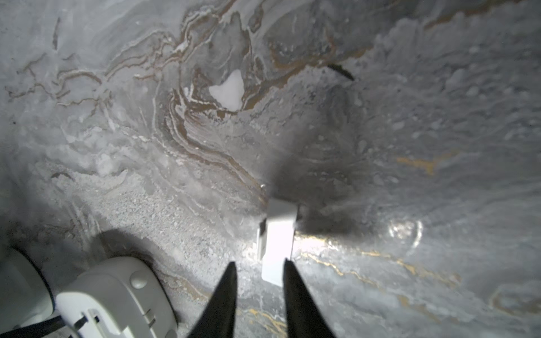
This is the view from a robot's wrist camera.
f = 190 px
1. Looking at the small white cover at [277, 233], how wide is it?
0.023 meters
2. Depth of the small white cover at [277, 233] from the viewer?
0.116 meters
